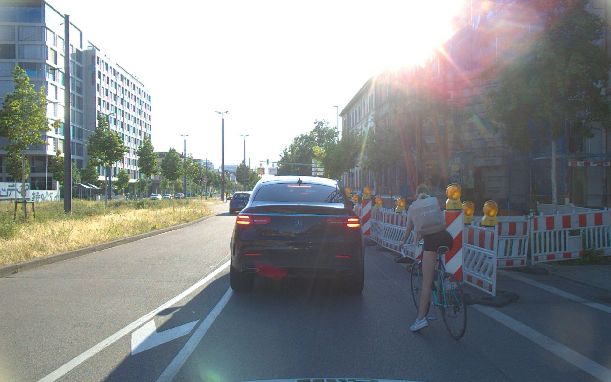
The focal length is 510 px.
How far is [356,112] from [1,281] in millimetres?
56378

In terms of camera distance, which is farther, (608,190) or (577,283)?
(608,190)

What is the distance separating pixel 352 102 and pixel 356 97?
3.66 metres

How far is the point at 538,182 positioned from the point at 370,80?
35972 millimetres

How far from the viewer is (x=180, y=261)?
10872mm

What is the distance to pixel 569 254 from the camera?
1057cm

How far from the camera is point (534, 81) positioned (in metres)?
11.3

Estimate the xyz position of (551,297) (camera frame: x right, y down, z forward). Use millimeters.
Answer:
(3637, 1582, 7768)

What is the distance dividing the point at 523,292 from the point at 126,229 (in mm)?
13302

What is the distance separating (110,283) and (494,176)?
40.3ft

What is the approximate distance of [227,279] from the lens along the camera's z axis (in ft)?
29.0

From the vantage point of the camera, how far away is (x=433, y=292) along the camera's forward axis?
18.6ft

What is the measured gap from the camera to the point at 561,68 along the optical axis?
12487 millimetres

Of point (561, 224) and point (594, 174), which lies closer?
point (561, 224)

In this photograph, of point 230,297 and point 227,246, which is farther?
point 227,246

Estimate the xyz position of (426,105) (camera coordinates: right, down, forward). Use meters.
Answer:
(3.32, -2.25, 14.76)

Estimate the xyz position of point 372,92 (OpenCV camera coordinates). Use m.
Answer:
(6.37, -9.32, 52.64)

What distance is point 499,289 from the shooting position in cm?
788

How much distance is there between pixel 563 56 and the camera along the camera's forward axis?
11045mm

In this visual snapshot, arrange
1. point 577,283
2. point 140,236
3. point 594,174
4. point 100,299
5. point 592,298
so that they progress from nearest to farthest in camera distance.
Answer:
point 100,299 < point 592,298 < point 577,283 < point 140,236 < point 594,174

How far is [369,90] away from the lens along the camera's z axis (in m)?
54.4

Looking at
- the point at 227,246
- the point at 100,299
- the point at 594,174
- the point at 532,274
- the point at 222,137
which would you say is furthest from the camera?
the point at 222,137

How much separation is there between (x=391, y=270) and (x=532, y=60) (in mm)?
5819
